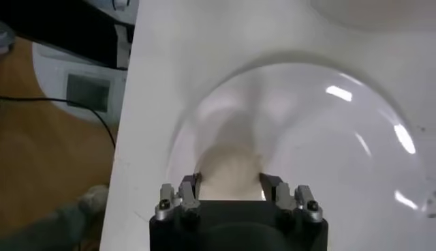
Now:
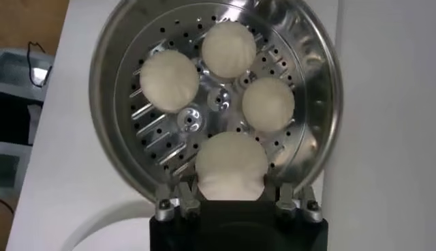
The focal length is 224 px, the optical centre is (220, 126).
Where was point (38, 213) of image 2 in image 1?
[153, 65]
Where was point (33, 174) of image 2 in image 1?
[145, 16]
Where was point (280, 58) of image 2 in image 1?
out of view
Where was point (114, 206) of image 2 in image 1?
[246, 60]
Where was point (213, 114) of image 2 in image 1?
out of view
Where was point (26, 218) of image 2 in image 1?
[141, 71]
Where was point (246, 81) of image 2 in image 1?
out of view
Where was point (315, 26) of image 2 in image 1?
out of view
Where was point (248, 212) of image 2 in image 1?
on the gripper
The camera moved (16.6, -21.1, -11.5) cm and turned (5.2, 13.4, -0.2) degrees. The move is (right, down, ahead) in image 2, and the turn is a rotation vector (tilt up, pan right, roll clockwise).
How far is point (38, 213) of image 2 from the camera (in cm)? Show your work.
Same point in image 1: (153, 65)
Lens distortion: small
Corrected for the turn = (153, 65) rotated by (-5.2, -13.4, 0.2) degrees = (93, 81)
Disparity in y = 81 − 213 = -132 px
Pixels from centre = 81 − 126 = -45 px
Depth = (focal length × move down − pixels from centre × move ahead) / disparity = (224 × (-21.1) − (-45) × (-11.5)) / (-132) = (-4726.4 − 517.5) / (-132) = -5243.9 / (-132) = 39.7 cm
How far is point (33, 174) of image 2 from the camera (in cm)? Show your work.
Same point in image 1: (145, 16)
Lens distortion: small
Corrected for the turn = (145, 16) rotated by (-5.2, -13.4, 0.2) degrees = (86, 29)
Disparity in y = 29 − 174 = -145 px
Pixels from centre = 29 − 126 = -97 px
Depth = (focal length × move down − pixels from centre × move ahead) / disparity = (224 × (-21.1) − (-97) × (-11.5)) / (-145) = (-4726.4 − 1115.5) / (-145) = -5841.9 / (-145) = 40.3 cm
